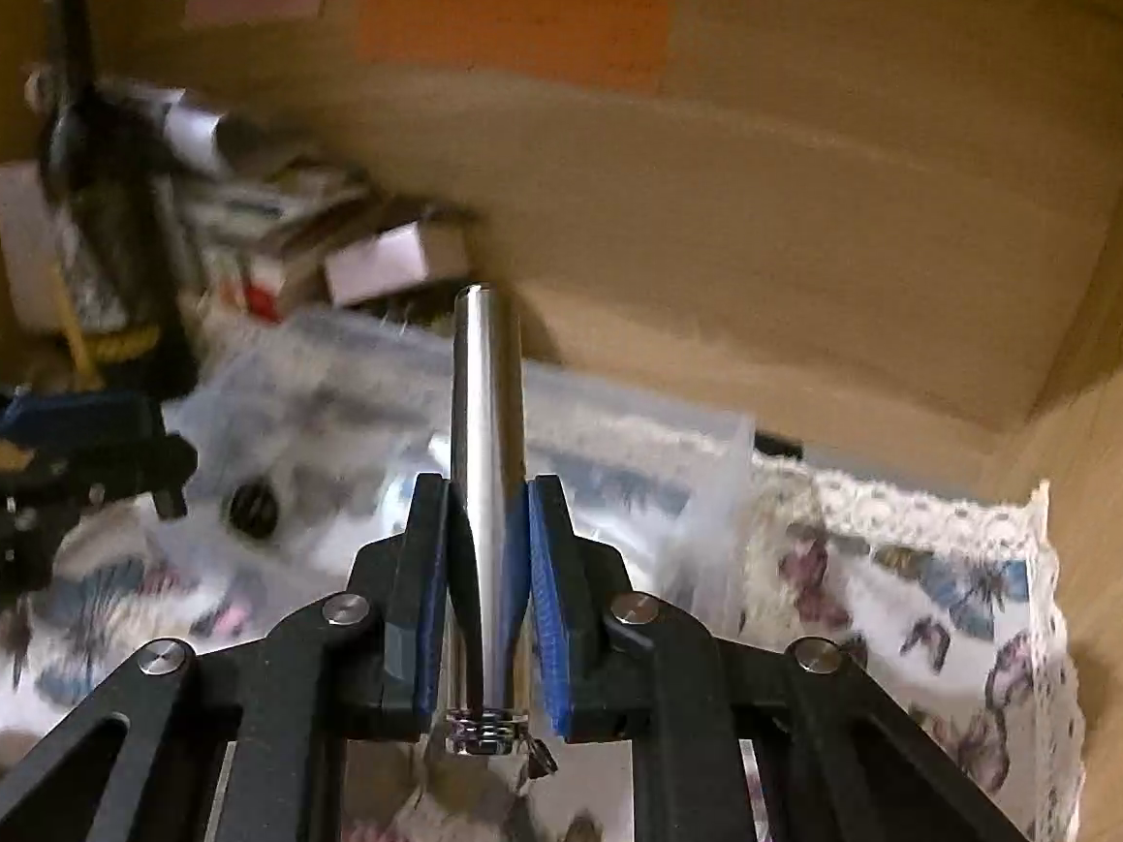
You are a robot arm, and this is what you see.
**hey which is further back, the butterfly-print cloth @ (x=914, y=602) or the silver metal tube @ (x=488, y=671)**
the butterfly-print cloth

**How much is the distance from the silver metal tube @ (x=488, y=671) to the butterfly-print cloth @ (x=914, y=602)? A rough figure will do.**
approximately 0.30m

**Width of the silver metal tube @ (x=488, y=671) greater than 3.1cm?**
no

